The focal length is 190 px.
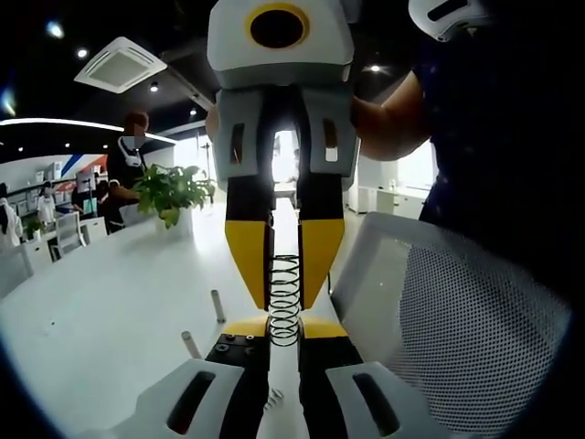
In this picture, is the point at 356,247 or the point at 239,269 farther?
the point at 356,247

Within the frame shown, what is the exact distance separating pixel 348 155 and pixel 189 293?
1.288 ft

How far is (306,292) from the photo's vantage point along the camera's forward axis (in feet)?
0.290

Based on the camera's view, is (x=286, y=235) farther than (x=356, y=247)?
Yes

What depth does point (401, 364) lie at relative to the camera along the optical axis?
15.6 centimetres

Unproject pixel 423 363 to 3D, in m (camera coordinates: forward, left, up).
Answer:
(0.129, -0.145, -0.146)

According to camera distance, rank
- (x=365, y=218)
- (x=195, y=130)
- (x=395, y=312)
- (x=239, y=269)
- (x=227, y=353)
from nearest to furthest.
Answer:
1. (x=227, y=353)
2. (x=239, y=269)
3. (x=395, y=312)
4. (x=365, y=218)
5. (x=195, y=130)

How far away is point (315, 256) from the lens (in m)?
0.088

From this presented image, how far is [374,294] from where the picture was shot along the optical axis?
10.19 inches

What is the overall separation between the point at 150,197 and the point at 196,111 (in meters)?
4.471

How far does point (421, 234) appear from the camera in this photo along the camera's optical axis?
0.681ft

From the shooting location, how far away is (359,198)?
14.122ft

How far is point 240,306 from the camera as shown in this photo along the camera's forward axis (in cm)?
31.6

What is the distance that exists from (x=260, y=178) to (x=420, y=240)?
8.70 inches

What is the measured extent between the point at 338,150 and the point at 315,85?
0.155 ft

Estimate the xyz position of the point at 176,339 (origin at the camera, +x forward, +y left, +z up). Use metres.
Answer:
(0.219, 0.168, -0.170)

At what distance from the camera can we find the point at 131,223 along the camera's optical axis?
3.489ft
